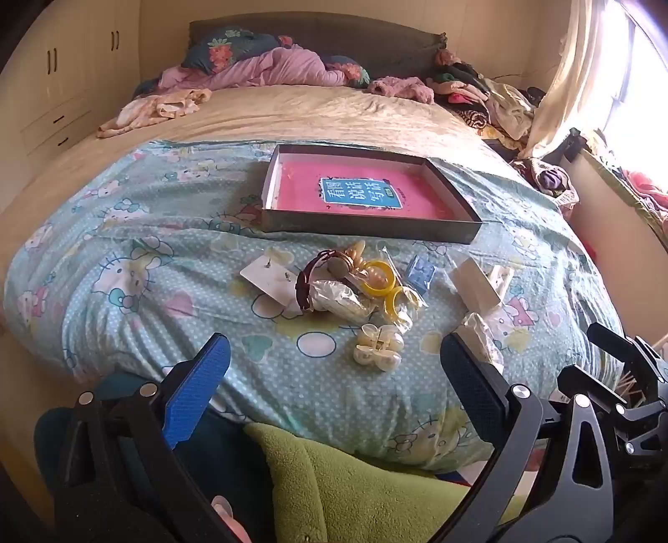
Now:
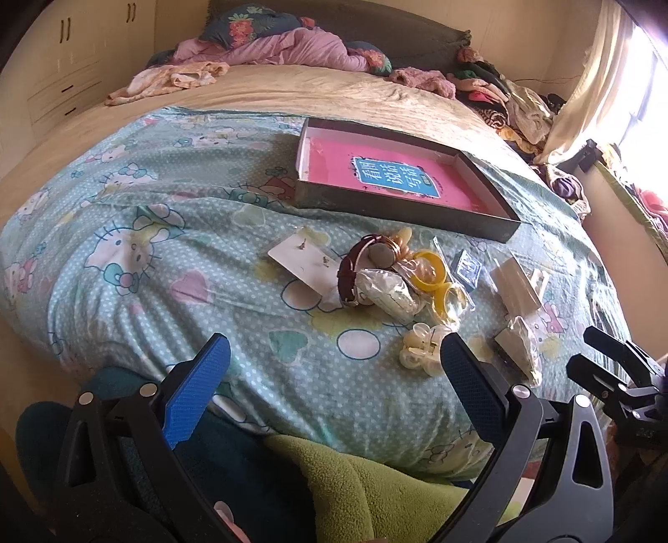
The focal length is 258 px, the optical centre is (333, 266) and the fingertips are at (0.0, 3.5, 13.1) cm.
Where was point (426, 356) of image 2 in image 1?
[374, 353]
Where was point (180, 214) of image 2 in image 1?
[169, 244]
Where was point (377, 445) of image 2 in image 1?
[340, 433]
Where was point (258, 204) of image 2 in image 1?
[232, 231]
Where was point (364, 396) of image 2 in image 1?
[322, 388]
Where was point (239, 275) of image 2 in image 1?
[218, 293]
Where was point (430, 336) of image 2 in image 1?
[377, 334]
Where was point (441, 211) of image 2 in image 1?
[398, 222]
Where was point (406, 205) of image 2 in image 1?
[364, 221]
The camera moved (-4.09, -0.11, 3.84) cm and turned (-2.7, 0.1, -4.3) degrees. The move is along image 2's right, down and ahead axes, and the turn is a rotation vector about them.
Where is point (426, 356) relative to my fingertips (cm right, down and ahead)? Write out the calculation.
Match in image 1: (374, 353)
Lens distortion: too large to triangulate
Depth by eye ≈ 18.0 cm
Right of the camera ≈ 7.1 cm
Down from the camera ≈ 6.9 cm
From the fingertips = (right, down, depth) - fingertips = (7.1, 6.9, 18.0) - (0.0, 3.5, 13.1) = (7.1, 3.4, 4.9) cm
Between the fingers? no
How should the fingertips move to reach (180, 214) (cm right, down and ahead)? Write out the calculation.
Match in image 1: (169, 244)
Lens distortion: too large to triangulate
Depth by eye ≈ 22.1 cm
Right of the camera ≈ -15.3 cm
Down from the camera ≈ -5.2 cm
From the fingertips = (right, down, depth) - fingertips = (-15.3, -5.2, 22.1) - (0.0, 3.5, 13.1) = (-15.3, -8.7, 9.0) cm
Between the fingers? no
